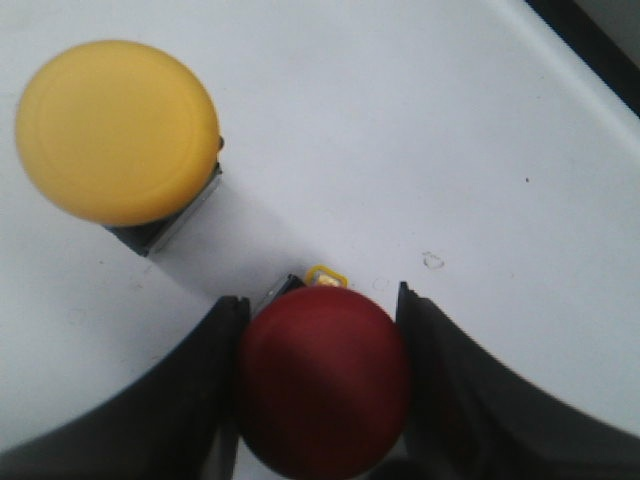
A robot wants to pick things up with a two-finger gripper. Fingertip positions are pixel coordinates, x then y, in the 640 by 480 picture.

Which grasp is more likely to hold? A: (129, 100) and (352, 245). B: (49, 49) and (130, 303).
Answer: B

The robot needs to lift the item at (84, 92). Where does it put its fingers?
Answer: [[14, 215], [246, 117]]

